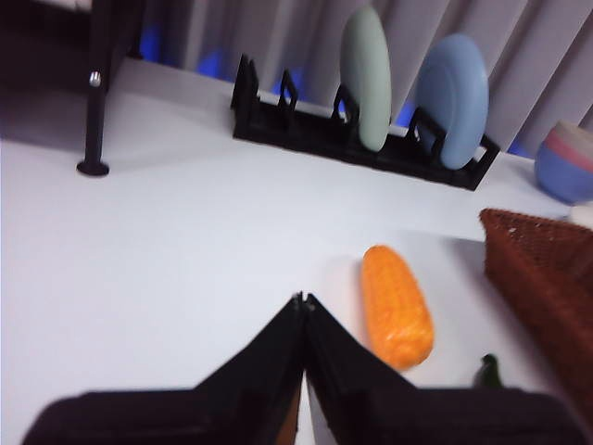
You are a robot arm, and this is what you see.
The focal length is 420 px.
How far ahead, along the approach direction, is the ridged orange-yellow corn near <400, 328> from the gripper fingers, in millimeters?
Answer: 142 mm
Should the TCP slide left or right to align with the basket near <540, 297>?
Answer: Right
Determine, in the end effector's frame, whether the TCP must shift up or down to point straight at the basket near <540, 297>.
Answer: Down
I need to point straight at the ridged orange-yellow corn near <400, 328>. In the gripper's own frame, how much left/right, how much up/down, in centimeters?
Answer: Right 7.0 cm; down 10.5 cm
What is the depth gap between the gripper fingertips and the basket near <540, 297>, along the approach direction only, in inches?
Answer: 8.6 in
